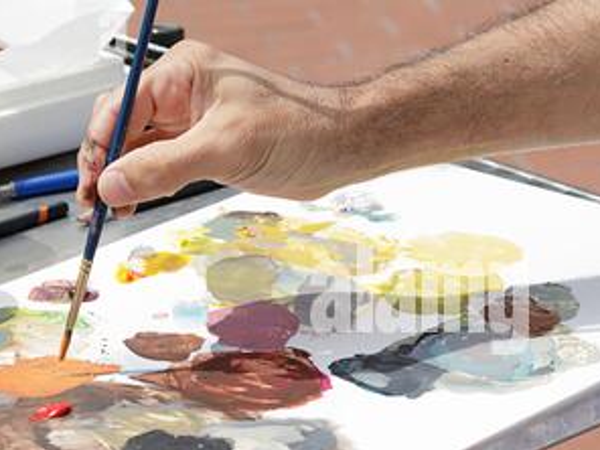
Taking depth into account, the paint smear located at (481, 349) and the yellow paint blob located at (434, 290) are 7 cm apart.
Tip to tip, the yellow paint blob located at (434, 290) measures about 6 cm.
In camera coordinates, the yellow paint blob located at (434, 290) has a depth of 144 cm.
Along its longest axis, the paint smear located at (481, 349) measures 12 cm.
The distance from the camera to the paint smear located at (481, 349) is 138 cm.
